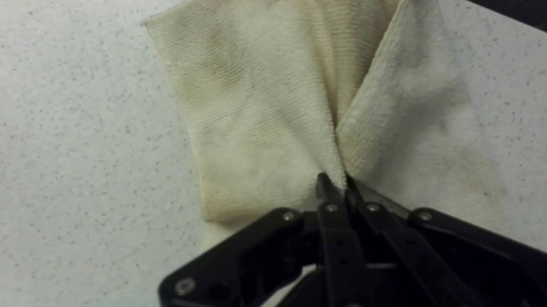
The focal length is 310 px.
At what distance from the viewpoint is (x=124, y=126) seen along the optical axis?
0.656 ft

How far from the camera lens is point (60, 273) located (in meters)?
0.203

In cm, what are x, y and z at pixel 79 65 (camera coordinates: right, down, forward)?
(-12.6, -5.8, 20.2)

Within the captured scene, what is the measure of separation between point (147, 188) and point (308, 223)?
0.394 feet

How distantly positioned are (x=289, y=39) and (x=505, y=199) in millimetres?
156

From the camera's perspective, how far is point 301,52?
0.541 feet

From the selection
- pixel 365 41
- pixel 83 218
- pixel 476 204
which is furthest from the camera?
pixel 83 218

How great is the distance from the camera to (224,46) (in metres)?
0.175

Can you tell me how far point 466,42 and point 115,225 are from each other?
24.4 cm

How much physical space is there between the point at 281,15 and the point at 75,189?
0.551 feet

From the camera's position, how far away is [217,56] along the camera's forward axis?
0.176 metres

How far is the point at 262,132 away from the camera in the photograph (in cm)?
17.8

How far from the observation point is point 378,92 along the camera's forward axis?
16.4cm

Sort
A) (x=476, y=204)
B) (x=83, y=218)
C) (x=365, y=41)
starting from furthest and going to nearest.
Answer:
(x=83, y=218)
(x=476, y=204)
(x=365, y=41)

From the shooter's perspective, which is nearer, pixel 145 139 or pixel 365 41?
pixel 365 41

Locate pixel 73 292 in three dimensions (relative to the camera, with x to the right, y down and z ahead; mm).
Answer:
(-130, 89, 203)

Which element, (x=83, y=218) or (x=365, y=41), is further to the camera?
(x=83, y=218)

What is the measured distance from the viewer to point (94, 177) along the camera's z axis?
20.2 cm

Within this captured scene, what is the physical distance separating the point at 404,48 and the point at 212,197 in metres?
0.133

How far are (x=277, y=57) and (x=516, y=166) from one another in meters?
0.153

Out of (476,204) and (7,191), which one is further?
(7,191)

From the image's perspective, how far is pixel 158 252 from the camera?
0.200 metres

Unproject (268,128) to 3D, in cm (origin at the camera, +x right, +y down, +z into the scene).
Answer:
(-0.4, -1.5, 17.7)
